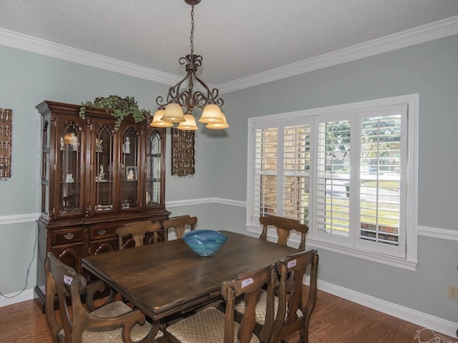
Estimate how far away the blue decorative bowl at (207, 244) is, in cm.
227.3
